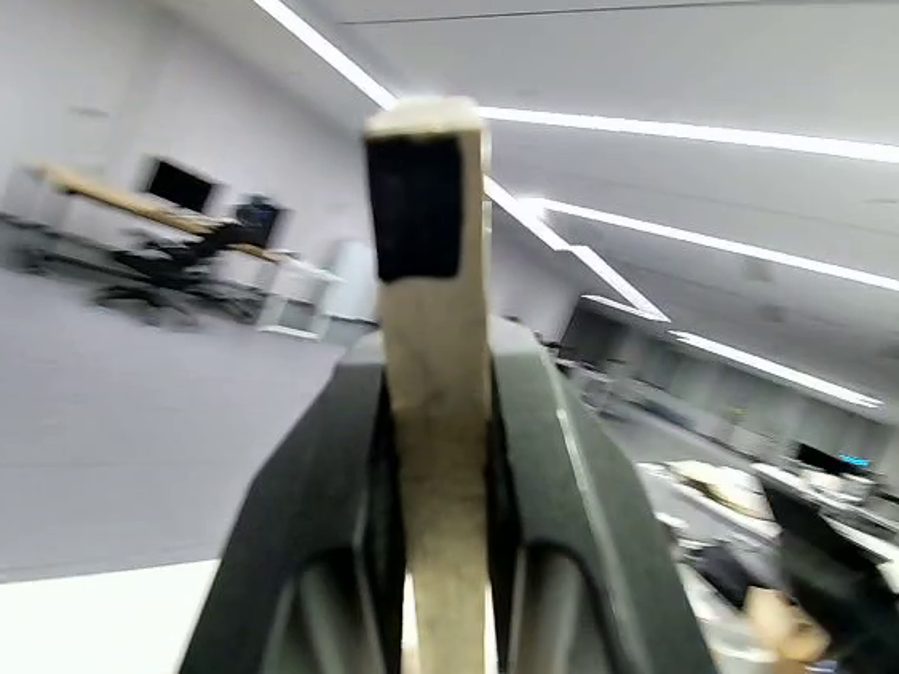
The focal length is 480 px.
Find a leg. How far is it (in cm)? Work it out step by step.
Position in the image: (430, 436)
Opposite edges: (387, 387), (489, 384)
Apparent size = √((489 - 387)² + (387 - 384)²) = 102 px
True size ≈ 1.4 cm
Depth = focal length · true size / apparent size = 480 · 1.4 / 102 = 6.6 cm
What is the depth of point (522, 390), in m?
0.068
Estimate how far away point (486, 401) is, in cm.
6.6
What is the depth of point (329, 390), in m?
0.073
